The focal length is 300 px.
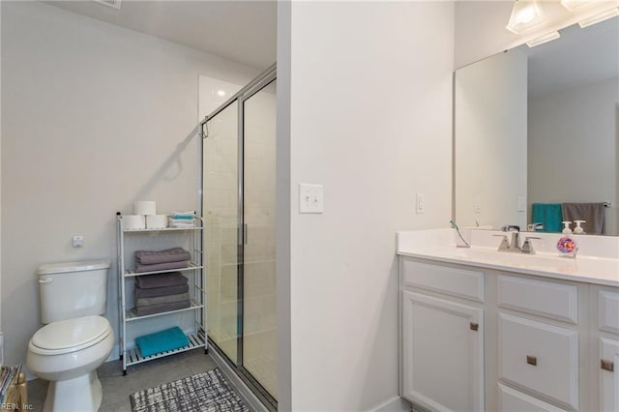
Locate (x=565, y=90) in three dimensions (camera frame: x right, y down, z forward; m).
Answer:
(1.31, -0.59, 1.51)

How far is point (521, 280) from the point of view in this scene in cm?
113

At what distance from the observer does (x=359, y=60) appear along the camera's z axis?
4.60 feet

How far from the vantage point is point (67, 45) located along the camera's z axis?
2.09 meters

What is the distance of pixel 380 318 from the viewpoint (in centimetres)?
148

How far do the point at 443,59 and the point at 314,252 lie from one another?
1.52m

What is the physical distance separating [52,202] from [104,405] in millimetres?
1353

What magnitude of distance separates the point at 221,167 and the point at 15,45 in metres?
1.50

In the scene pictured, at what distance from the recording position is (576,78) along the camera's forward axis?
1.48m

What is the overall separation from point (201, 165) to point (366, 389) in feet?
6.96

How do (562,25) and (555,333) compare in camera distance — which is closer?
(555,333)

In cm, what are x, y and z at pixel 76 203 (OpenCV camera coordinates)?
(-166, -2, 211)

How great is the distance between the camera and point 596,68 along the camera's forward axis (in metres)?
1.42

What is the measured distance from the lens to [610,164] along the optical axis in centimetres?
136

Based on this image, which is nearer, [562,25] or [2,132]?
[562,25]

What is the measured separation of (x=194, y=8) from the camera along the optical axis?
6.86 feet

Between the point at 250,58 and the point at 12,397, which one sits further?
the point at 250,58

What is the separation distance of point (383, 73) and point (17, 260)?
2538 mm

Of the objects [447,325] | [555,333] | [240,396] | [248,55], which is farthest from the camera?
[248,55]

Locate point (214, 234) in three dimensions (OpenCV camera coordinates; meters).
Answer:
(-0.77, 0.23, 2.39)

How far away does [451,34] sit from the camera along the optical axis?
1.92 m

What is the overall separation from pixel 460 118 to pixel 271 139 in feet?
3.99

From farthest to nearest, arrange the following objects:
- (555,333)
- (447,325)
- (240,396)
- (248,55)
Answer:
(248,55)
(240,396)
(447,325)
(555,333)
